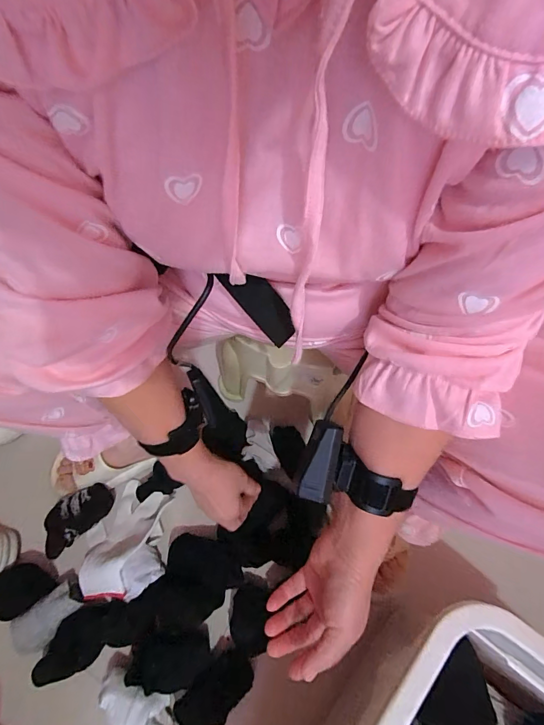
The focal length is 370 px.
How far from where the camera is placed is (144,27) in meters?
0.141

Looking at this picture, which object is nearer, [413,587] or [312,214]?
[312,214]

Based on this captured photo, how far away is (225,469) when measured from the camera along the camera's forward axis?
473mm

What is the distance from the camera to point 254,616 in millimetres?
550

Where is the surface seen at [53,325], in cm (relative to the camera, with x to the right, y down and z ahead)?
(-15.4, -2.6, 25.8)

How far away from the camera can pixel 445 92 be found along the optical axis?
12.4cm

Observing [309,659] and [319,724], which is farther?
[319,724]

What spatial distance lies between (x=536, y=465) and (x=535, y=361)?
74 millimetres

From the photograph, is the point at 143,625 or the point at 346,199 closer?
the point at 346,199

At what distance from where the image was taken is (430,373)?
263 millimetres

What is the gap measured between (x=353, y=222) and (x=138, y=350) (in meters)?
0.195

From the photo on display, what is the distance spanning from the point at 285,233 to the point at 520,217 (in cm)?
12.5

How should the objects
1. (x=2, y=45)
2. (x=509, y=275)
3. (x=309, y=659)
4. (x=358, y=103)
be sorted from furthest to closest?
1. (x=309, y=659)
2. (x=509, y=275)
3. (x=358, y=103)
4. (x=2, y=45)

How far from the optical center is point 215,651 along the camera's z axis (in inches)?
20.90

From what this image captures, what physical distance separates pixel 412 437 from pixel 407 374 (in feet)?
0.176

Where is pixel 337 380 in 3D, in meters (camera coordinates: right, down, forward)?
(0.097, 0.027, 0.545)

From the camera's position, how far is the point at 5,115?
165 millimetres

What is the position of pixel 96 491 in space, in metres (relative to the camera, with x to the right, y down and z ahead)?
(-0.288, 0.212, 0.601)

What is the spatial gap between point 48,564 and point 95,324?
0.559 metres

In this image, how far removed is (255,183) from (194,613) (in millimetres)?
589

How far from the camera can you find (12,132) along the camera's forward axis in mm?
171

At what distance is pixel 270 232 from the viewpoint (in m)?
0.235

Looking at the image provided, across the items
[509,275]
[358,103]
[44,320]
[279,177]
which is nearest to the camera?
[358,103]
